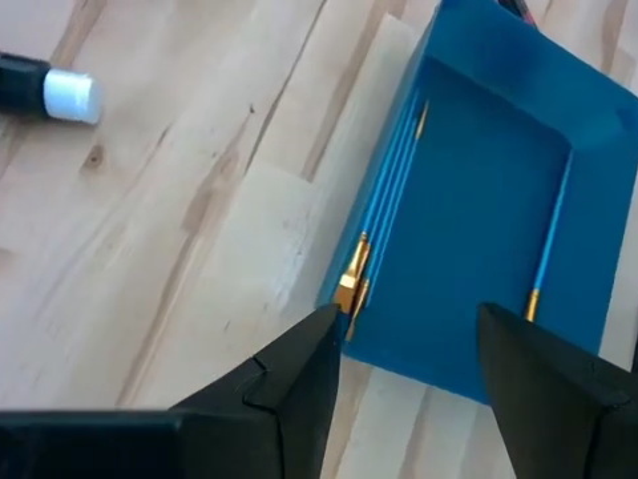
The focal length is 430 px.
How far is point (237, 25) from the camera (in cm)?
29.9
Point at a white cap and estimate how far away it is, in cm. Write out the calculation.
Location: (72, 91)
Endpoints: (69, 120), (75, 74)
Size in pixels = sqrt((75 - 69)^2 + (120 - 74)^2) = 46 px
True size ≈ 2.6 cm
Distance from the camera = focal length * true size / size in pixels = 430 * 2.6 / 46 = 24.3 cm
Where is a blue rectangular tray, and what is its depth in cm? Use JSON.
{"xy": [527, 108], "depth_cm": 36.8}
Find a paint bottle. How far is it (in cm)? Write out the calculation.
Location: (13, 84)
Endpoints: (15, 113), (26, 57)
Size in pixels = sqrt((26 - 15)^2 + (113 - 57)^2) = 57 px
True size ≈ 3.1 cm
Distance from the camera = focal length * true size / size in pixels = 430 * 3.1 / 57 = 23.4 cm
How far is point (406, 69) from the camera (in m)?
0.332
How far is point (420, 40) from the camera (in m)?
0.315
